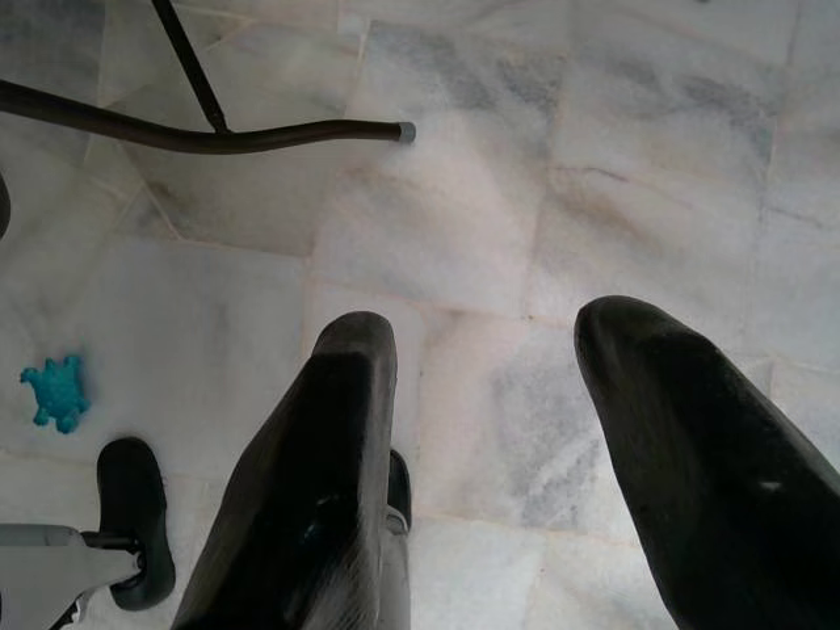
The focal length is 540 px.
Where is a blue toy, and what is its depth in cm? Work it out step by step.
Location: (57, 391)
Edges: (49, 357), (62, 433)
Apparent span = √((62 − 49)² + (433 − 357)²) = 77 px
Real span ≈ 9.3 cm
Depth = focal length × real span / apparent span = 540 × 9.3 / 77 = 65.2 cm
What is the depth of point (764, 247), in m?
0.69
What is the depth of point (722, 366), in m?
0.07
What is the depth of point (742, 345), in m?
0.68
